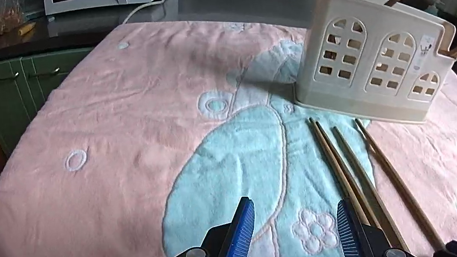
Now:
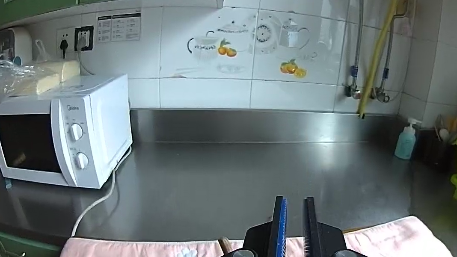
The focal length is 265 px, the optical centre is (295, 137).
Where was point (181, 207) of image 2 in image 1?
[228, 11]
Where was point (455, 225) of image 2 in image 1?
out of view
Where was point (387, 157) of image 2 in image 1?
hidden
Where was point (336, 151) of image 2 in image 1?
hidden
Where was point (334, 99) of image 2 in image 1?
out of view
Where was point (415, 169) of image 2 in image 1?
hidden
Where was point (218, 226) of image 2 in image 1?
[261, 20]
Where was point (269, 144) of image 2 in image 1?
out of view
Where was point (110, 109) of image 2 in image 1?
out of view
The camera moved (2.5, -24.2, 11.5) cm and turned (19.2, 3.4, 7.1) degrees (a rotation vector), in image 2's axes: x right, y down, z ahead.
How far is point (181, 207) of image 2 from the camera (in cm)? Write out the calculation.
Same point in image 1: (228, 11)
Lens distortion: too large to triangulate
Depth by eye ≈ 54.8 cm
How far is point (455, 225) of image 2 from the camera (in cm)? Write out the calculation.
Same point in image 1: out of view, so can't triangulate
Depth by eye ≈ 58.1 cm
